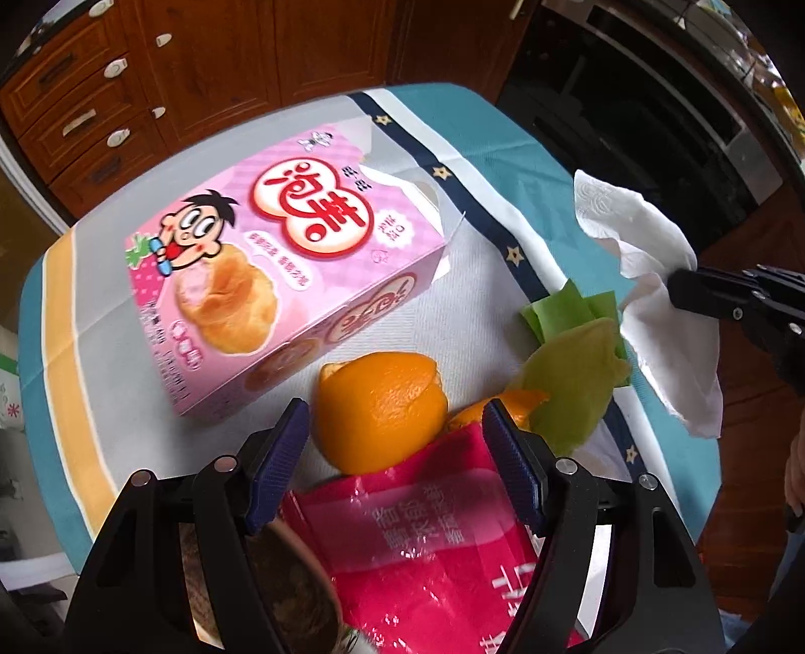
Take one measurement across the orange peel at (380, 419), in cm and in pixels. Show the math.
Real span ≈ 5.2 cm
Edges: (364, 355), (392, 466)
Span in the image = √((392 − 364)² + (466 − 355)²) = 114 px
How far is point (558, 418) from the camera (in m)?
0.143
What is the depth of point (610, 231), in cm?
11.4
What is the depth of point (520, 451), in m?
0.080
